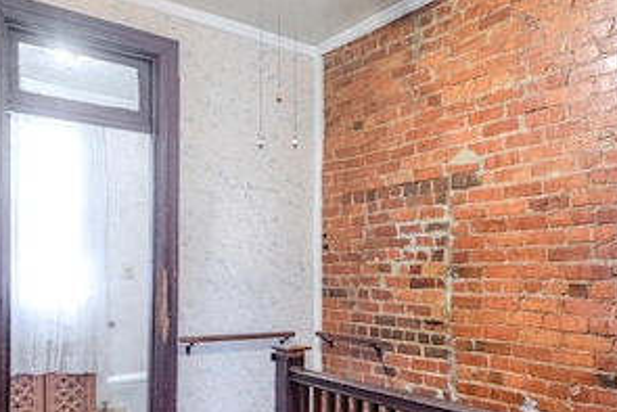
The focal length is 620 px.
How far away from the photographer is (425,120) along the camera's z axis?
3.31m

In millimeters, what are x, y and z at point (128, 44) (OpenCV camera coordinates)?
(-903, -814, 3603)

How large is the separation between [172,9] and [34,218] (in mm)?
2191

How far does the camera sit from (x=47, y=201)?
5124mm

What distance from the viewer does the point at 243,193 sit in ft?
12.7

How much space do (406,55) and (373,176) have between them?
2.25ft

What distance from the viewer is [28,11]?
11.0ft

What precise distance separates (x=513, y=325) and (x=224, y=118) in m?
2.09

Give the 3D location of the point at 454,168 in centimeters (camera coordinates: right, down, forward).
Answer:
(74, -18, 309)

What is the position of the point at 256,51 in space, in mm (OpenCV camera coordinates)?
(-280, -910, 4029)

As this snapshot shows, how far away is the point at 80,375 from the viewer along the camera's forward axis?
516 centimetres

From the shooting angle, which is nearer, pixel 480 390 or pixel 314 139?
pixel 480 390

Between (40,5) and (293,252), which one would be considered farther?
(293,252)

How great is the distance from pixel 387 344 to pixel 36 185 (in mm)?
3093

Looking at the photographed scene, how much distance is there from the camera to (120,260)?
17.6 ft

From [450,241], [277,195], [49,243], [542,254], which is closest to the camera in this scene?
[542,254]

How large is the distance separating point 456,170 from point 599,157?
2.67ft

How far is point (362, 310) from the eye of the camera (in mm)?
3649

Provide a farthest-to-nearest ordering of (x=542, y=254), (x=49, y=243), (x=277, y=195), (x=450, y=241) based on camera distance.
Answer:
1. (x=49, y=243)
2. (x=277, y=195)
3. (x=450, y=241)
4. (x=542, y=254)

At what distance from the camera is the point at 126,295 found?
5.35 meters

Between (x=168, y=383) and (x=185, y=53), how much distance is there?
72.3 inches

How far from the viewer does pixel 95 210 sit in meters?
5.29

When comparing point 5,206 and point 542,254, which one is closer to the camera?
point 542,254
